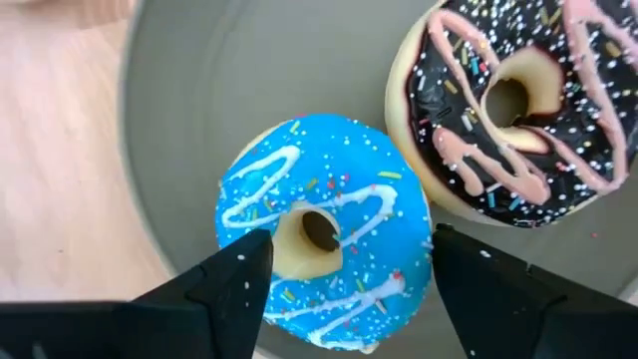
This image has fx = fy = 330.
<question>From the camera's angle, does the blue donut at [321, 234] head right if it's pushed at the chocolate-sprinkled donut at [513, 104]?</question>
<answer>Yes.</answer>
<question>From the camera's view, which side of the chocolate-sprinkled donut at [513, 104] should I push, left or right, to slide it away from the blue donut at [321, 234]?</question>
<answer>Left.</answer>
